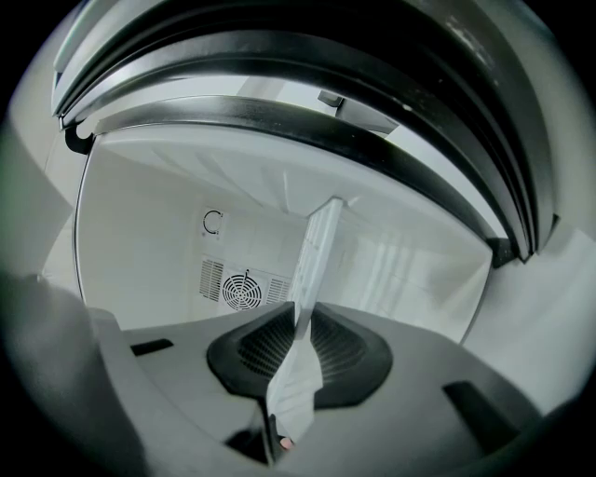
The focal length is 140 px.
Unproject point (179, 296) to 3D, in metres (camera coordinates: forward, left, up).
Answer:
(0.243, 0.272, -0.136)

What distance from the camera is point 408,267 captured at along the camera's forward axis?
0.189 metres

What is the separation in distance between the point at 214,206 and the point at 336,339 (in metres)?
0.288

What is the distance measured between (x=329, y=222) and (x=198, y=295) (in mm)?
330

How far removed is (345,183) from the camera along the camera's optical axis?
0.076 meters

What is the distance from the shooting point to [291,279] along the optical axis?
0.275 m

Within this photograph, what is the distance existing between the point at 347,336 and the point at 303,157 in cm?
9.7

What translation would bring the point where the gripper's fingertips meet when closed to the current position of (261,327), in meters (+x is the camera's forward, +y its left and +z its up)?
(-0.037, 0.015, 0.001)

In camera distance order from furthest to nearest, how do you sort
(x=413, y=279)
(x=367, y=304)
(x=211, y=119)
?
1. (x=367, y=304)
2. (x=413, y=279)
3. (x=211, y=119)

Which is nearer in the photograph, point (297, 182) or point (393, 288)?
point (297, 182)

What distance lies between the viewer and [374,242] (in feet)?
0.807

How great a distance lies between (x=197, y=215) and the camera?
0.247m

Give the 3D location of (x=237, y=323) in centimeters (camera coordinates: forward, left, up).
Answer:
(6.7, 3.6, -4.9)

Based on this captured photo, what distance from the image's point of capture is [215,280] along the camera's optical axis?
0.861ft

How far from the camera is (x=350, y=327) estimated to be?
0.226 ft

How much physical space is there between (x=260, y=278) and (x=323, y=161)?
0.259m

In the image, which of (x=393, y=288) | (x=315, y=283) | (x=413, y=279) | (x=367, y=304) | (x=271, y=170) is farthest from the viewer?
(x=367, y=304)

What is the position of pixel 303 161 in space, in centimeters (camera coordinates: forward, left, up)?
(6.6, -0.1, 3.7)

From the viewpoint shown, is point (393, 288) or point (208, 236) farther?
point (208, 236)

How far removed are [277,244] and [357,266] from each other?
168mm

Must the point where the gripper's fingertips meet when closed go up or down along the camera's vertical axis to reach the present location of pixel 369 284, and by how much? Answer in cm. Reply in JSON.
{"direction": "down", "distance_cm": 4.7}

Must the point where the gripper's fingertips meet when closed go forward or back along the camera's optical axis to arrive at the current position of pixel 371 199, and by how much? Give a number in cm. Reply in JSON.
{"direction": "back", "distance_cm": 1.9}

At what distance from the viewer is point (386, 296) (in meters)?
0.217

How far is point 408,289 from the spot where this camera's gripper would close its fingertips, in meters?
0.190

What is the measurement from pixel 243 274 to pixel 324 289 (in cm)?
16.8

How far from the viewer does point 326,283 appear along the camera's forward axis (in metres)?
0.280
